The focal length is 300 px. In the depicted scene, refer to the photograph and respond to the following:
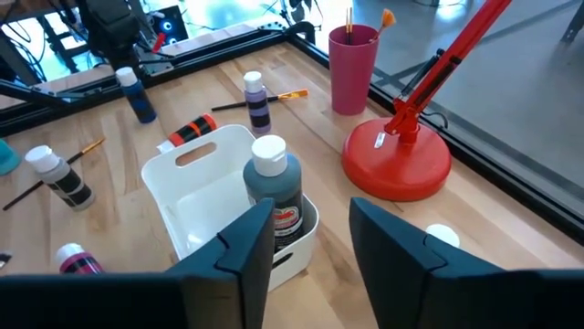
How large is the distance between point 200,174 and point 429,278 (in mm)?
378

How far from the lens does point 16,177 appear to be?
0.474 meters

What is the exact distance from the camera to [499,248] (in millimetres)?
330

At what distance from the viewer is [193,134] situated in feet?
1.565

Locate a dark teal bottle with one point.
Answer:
(273, 194)

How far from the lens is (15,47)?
1.334m

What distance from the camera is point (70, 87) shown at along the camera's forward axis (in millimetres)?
653

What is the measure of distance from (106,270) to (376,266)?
0.371 m

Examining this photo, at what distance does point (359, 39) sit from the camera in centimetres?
47.1

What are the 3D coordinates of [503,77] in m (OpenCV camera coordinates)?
(1.450, -0.573, 2.002)

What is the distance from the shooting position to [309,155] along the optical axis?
1.497 ft

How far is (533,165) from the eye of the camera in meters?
1.456

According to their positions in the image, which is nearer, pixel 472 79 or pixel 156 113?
pixel 156 113

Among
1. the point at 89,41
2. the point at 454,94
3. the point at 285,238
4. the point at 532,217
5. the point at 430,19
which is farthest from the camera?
the point at 430,19

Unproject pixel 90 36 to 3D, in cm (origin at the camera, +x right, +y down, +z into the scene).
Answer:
(-36.4, -22.8, 53.7)

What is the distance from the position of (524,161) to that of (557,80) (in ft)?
2.864

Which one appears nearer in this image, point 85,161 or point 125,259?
point 125,259

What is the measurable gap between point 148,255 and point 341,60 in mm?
374
